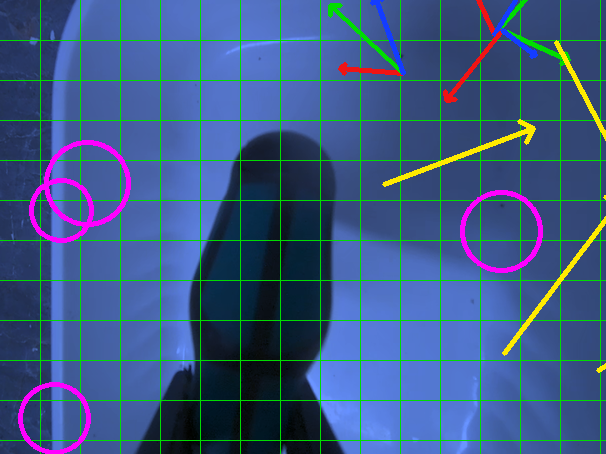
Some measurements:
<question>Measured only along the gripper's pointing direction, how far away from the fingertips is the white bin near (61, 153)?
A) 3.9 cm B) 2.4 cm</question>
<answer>A) 3.9 cm</answer>
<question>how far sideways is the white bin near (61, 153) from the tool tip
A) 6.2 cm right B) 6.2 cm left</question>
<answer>B) 6.2 cm left</answer>
